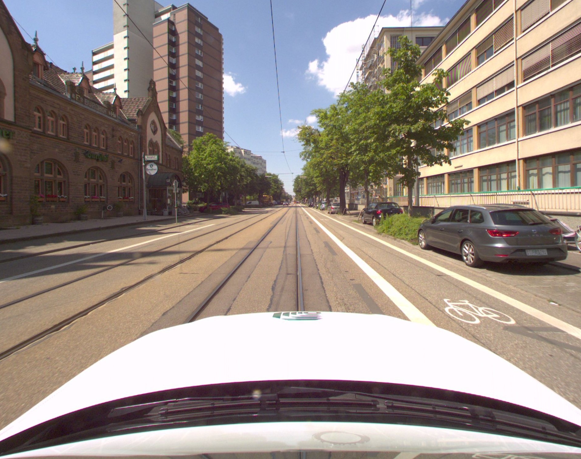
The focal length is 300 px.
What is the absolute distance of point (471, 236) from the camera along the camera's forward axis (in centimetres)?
691

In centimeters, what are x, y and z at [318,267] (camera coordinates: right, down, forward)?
(63, 83, 680)

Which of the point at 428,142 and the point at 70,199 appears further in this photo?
the point at 70,199

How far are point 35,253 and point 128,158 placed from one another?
1913cm

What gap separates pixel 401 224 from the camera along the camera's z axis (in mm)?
12434

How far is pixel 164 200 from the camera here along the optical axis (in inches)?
1287

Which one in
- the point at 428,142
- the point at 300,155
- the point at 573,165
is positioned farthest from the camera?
the point at 300,155

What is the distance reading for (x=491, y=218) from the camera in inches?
260

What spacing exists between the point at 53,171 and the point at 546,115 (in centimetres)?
3854

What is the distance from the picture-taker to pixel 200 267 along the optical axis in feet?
23.1

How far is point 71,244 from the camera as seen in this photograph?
1177 cm

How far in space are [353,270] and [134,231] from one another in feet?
47.2

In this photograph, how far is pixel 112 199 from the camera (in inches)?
957

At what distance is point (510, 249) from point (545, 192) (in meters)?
20.4

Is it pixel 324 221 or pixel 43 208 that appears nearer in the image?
pixel 43 208

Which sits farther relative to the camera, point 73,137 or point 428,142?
point 73,137

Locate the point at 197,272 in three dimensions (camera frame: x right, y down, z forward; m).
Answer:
(-2.02, 0.90, 6.61)

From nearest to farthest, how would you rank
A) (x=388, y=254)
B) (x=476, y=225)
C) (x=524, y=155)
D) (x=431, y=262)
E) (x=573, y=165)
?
(x=476, y=225) → (x=431, y=262) → (x=388, y=254) → (x=573, y=165) → (x=524, y=155)

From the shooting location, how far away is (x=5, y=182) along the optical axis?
1505 cm

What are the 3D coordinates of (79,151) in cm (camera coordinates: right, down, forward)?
(-1470, -543, 2038)

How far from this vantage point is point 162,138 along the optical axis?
31.9 meters

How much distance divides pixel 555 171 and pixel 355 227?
15162 mm

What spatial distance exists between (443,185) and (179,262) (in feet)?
120
